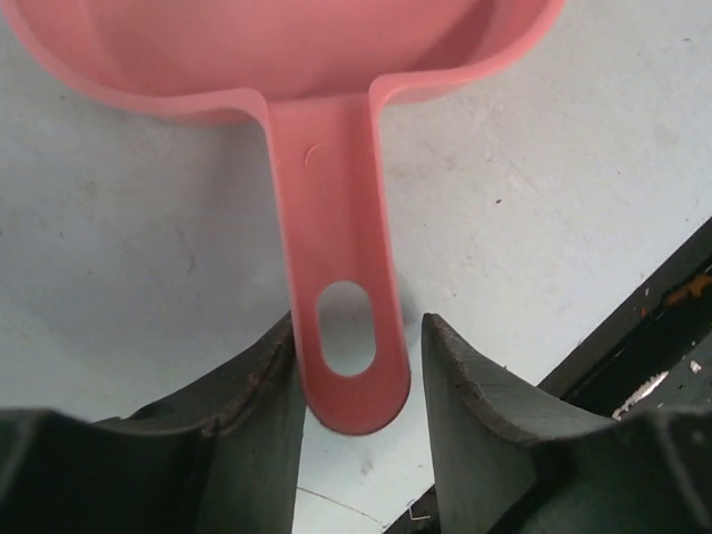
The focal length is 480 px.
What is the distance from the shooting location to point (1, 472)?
3.2 cm

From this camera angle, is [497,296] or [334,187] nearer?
[334,187]

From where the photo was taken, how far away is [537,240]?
15.7cm

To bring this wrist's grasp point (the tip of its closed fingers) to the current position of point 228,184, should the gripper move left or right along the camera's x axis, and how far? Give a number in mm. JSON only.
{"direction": "left", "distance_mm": 41}

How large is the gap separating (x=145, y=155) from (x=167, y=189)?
0.039 feet

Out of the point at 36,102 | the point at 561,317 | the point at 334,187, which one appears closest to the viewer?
the point at 334,187

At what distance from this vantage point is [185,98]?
0.116m

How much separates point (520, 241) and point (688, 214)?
6.0 cm

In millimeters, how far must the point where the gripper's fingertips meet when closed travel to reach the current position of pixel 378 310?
28

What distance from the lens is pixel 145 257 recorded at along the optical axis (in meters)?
0.149

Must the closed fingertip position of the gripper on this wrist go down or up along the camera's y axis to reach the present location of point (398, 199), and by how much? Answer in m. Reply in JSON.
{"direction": "up", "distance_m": 0.040}

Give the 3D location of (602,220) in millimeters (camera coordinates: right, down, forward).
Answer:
(82, -15, 157)

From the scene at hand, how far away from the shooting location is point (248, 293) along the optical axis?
0.500 ft

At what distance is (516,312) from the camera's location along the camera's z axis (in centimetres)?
16.0

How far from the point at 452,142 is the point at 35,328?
0.467 ft

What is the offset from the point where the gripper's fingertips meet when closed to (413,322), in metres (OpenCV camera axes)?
(0.017, 0.000, 0.008)

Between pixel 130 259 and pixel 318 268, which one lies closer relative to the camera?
pixel 318 268

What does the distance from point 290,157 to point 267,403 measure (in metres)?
0.060

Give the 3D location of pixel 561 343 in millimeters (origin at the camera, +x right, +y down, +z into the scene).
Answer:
(71, 26, 162)

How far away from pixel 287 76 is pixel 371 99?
4.1cm

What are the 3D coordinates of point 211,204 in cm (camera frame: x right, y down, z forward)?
(-4.4, -1.9, 14.8)

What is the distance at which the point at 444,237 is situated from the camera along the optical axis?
15.4 cm

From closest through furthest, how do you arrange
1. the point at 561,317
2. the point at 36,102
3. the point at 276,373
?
the point at 276,373
the point at 36,102
the point at 561,317

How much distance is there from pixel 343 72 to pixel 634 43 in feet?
0.308

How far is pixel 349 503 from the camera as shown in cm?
16.6

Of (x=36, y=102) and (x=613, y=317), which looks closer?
(x=36, y=102)

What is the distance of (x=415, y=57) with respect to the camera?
14.5 centimetres
